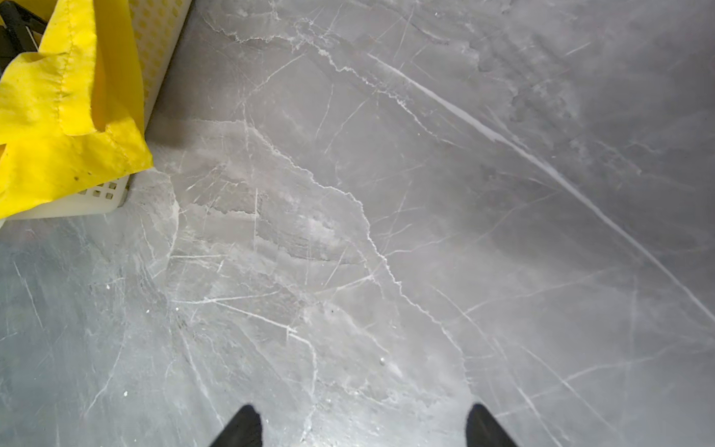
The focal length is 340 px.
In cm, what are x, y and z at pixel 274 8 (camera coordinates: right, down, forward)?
(-7.9, -19.1, 32.6)

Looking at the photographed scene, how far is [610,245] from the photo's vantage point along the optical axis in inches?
7.33

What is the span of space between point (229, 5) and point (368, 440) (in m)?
0.394

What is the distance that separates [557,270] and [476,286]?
0.045 meters

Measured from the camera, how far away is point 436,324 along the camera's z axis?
21.7 centimetres

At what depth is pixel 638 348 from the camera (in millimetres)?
174

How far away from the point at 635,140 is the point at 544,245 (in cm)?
7.2

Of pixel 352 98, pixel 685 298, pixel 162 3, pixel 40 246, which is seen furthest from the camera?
pixel 40 246

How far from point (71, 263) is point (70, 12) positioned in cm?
26.4

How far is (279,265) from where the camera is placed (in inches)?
10.80

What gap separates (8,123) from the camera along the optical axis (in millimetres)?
235

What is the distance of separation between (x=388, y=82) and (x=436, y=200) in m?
0.096

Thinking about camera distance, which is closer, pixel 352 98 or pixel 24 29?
pixel 352 98

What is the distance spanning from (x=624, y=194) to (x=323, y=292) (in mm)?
195

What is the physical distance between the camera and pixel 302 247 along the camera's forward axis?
26.8cm

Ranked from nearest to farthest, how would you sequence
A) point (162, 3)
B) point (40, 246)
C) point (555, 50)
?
point (555, 50) < point (162, 3) < point (40, 246)

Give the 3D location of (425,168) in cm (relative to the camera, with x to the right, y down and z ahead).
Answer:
(4.7, -3.5, 23.7)

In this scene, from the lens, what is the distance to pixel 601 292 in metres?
0.184

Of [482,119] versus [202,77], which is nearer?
[482,119]

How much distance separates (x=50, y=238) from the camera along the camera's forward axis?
424mm

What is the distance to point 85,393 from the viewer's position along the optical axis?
34.7 cm

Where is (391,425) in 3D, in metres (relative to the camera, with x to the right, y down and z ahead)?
(0.022, 0.122, 0.218)

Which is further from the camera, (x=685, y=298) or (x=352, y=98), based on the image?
(x=352, y=98)
